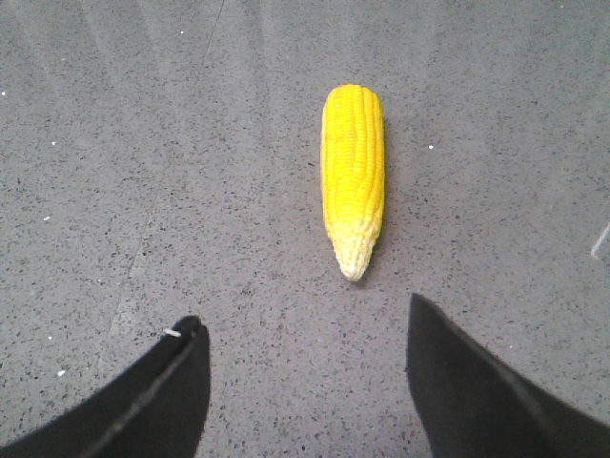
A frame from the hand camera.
Operator: Using depth, how far is the table at pixel x=144, y=144 from the corn at pixel x=355, y=171 (metres)? A rough figure will do. Number only.
Robot: 0.20
Operator: So how far is the spot at pixel x=253, y=154 from the spot at pixel x=129, y=47 (metres)? A rough figure will do. Number only.
Robot: 0.23
Operator: What's the range from the camera to the table at pixel x=144, y=144 (metres)? A rough figure will do. Number only.
Robot: 0.42
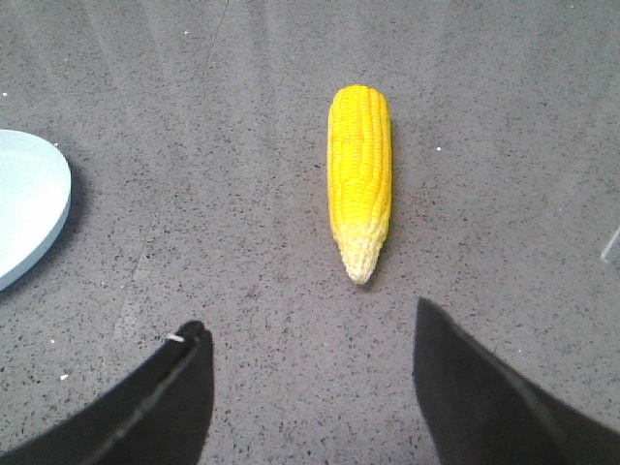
Operator: Using depth, how far is the plate at pixel x=28, y=207 from the spot at pixel x=230, y=92 (metres)? A rough figure will do. Number only.
Robot: 0.21
Operator: So how far is the spot at pixel x=525, y=265 from the spot at pixel x=158, y=342 (metres)? A rough figure will do. Number only.
Robot: 0.25
Operator: What's the range from the camera to the plate at pixel x=28, y=207 (metres)? A rough figure will do. Number only.
Robot: 0.37
